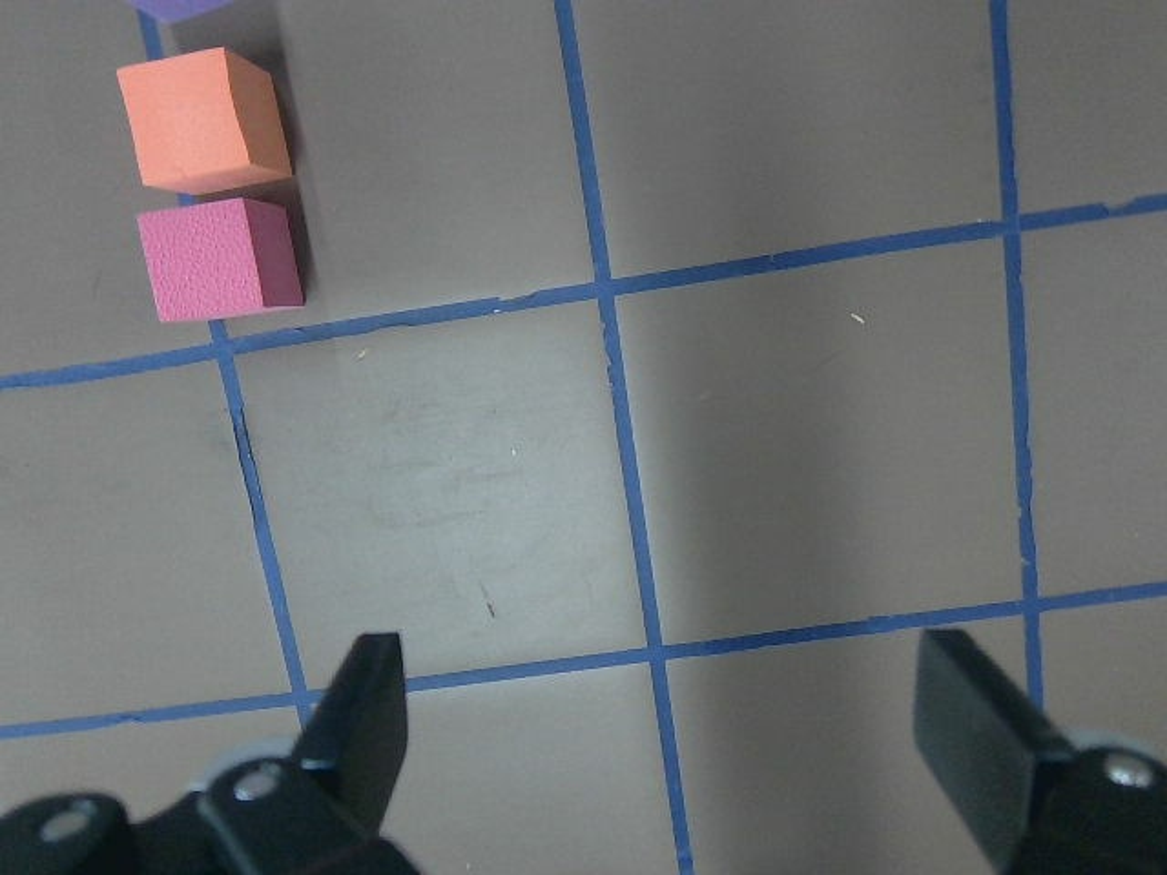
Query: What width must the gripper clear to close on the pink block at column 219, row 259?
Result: Approximately 7.9 cm.
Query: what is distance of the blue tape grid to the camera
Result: Approximately 52.1 cm.
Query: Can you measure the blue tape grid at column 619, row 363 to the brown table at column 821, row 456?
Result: Approximately 13.8 cm.
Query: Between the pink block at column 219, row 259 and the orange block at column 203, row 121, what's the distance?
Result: Approximately 7.2 cm.
